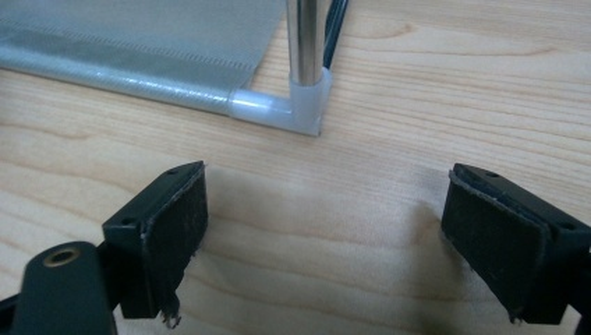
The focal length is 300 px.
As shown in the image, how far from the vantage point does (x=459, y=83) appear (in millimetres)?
132

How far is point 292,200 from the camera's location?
10.7cm

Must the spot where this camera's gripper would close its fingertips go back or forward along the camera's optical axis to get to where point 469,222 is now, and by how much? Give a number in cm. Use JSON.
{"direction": "back", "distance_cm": 3.4}

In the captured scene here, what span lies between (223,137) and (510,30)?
0.148 m

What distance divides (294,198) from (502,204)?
0.201 ft

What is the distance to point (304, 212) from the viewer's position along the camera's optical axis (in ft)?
0.344

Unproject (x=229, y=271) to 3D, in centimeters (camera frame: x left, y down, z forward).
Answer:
(2.1, 3.3, 9.6)

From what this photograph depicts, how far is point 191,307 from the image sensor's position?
0.091 meters

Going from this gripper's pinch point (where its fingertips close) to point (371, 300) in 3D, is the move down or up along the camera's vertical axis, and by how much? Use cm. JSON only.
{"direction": "down", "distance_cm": 3.4}

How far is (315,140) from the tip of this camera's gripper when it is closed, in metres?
0.018

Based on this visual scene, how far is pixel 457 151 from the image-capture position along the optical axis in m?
0.116

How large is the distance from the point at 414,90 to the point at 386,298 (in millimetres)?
85

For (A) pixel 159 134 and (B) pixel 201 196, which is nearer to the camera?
(B) pixel 201 196

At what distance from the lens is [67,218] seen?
0.342ft

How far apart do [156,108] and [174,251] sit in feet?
0.251

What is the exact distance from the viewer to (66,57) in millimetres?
130

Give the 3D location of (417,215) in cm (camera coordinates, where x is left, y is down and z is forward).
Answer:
(-4.2, 1.7, 10.4)

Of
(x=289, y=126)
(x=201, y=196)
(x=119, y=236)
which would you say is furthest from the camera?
(x=289, y=126)

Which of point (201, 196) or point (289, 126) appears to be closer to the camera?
point (201, 196)

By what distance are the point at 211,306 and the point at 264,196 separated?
0.127 feet

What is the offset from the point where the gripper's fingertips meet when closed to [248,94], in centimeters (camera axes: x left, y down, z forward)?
(2.7, -3.5, 0.4)

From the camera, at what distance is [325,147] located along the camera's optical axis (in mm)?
117

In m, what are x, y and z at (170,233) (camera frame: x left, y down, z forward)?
(0.029, 0.015, 0.069)

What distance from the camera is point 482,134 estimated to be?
119 mm

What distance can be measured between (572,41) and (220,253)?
0.185 m

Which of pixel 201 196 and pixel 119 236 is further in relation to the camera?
pixel 201 196

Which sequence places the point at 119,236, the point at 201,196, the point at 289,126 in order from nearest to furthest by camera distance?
1. the point at 119,236
2. the point at 201,196
3. the point at 289,126
